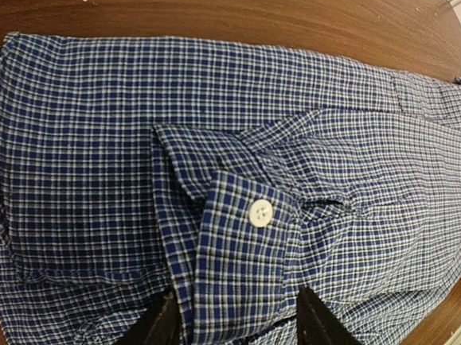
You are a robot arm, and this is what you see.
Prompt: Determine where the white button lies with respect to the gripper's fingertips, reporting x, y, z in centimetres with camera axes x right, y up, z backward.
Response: [0.9, 3.3, -1.4]

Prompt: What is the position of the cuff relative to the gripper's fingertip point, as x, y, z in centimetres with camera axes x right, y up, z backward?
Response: [0.0, 1.0, -0.6]

